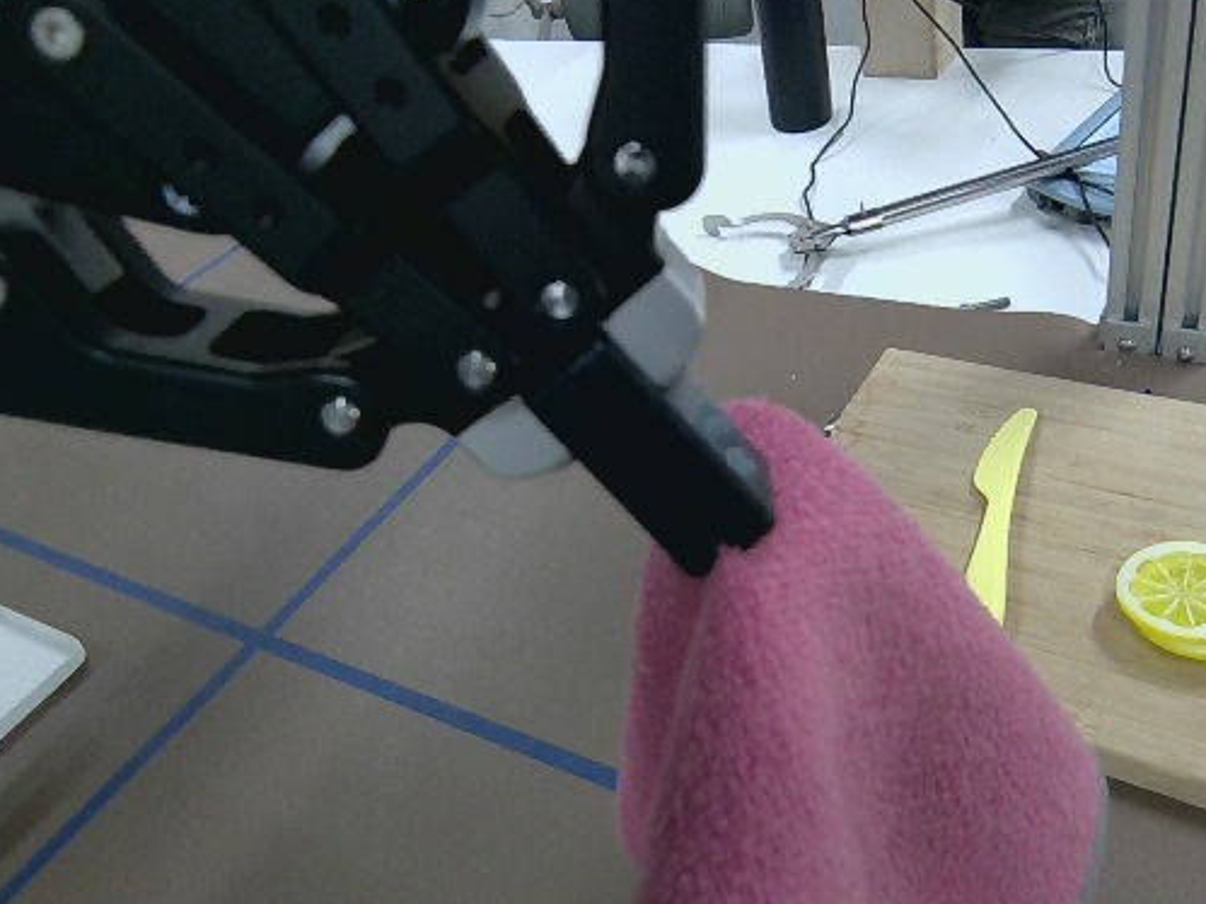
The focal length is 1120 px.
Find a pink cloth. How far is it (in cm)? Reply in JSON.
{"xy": [864, 796], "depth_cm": 18.5}
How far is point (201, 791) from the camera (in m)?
0.547
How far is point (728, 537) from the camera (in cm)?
17.2
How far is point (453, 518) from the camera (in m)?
0.675
